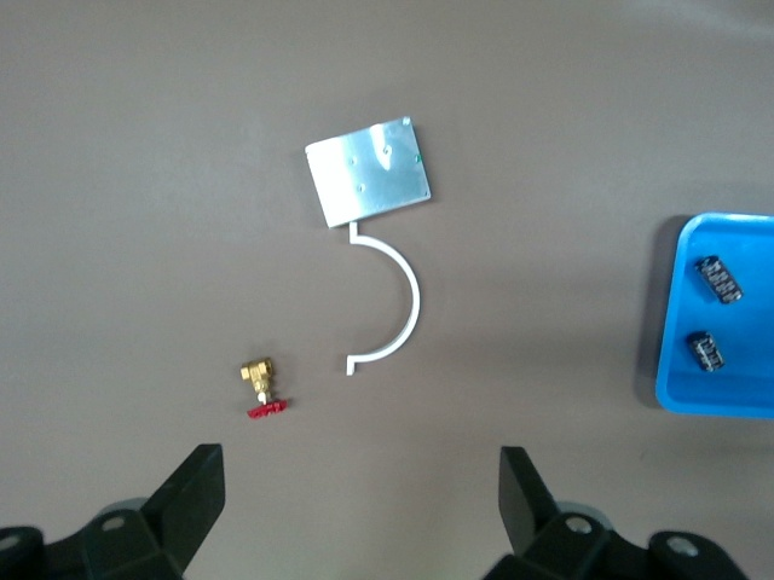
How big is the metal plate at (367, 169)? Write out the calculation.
Actual span ~ 13.1 cm
Edges: (317, 187), (421, 156)
Apparent span = sqrt((421 - 317)**2 + (187 - 156)**2) = 109 px
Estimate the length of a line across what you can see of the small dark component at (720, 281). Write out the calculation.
Actual span ~ 6.7 cm
Edges: (704, 258), (734, 301)
Apparent span = sqrt((734 - 704)**2 + (301 - 258)**2) = 52 px
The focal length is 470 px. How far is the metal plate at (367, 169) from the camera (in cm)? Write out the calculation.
Depth = focal length * actual span / apparent span = 470 * 13.1 / 109 = 56.5 cm
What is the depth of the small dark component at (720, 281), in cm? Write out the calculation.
Depth = focal length * actual span / apparent span = 470 * 6.7 / 52 = 60.6 cm
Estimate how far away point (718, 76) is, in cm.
58.2
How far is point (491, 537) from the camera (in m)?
0.675
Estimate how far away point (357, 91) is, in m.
0.584
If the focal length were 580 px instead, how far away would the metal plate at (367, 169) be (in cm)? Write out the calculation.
Depth = focal length * actual span / apparent span = 580 * 13.1 / 109 = 69.7 cm
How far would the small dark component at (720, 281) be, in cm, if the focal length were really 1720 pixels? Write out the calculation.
Depth = focal length * actual span / apparent span = 1720 * 6.7 / 52 = 221.6 cm
